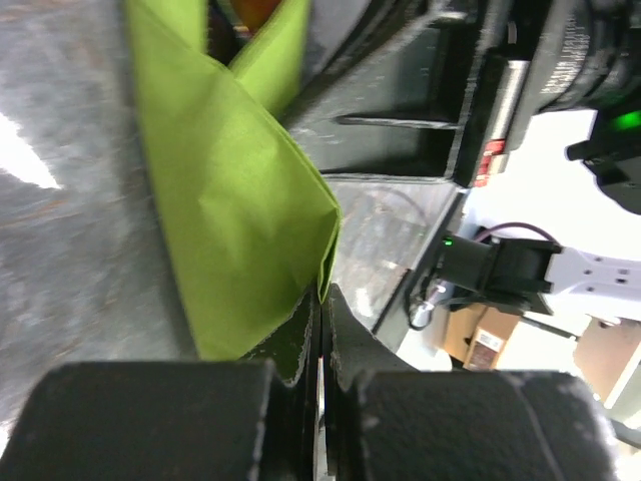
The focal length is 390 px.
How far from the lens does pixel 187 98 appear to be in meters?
0.105

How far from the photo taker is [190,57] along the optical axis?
10.3 cm

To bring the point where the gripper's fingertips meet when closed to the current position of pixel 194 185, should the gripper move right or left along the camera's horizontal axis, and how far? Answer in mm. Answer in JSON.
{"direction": "left", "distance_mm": 36}

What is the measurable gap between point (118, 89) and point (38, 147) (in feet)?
0.084

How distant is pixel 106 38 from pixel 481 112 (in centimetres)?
12.2

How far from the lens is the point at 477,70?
0.459 feet

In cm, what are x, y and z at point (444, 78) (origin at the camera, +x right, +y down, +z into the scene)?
(4.6, -6.3, 15.1)

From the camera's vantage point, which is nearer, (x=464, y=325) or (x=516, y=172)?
(x=516, y=172)

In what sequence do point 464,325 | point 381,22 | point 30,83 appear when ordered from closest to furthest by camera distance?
point 30,83 → point 381,22 → point 464,325

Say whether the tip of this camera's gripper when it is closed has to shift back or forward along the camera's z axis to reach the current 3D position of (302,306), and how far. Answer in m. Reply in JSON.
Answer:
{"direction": "back", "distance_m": 0.034}

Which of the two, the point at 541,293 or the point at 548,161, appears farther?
the point at 548,161

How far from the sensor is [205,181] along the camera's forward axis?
112 millimetres

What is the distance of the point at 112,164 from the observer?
0.362 feet

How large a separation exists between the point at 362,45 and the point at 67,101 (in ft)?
0.314

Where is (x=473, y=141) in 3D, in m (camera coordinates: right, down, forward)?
(0.056, -0.038, 0.150)

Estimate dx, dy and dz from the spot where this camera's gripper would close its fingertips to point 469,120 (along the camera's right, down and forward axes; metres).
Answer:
(0.056, -0.065, 0.000)

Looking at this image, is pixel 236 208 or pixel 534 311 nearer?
pixel 236 208

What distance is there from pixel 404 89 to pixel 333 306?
0.088m

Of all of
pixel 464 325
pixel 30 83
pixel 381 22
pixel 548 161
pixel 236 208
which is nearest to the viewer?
pixel 30 83

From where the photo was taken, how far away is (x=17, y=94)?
0.284ft

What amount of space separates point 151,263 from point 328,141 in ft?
0.249

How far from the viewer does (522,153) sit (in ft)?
2.274

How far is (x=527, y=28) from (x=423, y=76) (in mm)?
38

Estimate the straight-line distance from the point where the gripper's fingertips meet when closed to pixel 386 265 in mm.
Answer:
222

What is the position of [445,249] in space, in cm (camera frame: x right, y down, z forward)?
(15.1, 0.9, 49.9)

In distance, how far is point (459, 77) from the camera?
145 mm

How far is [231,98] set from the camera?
10.6cm
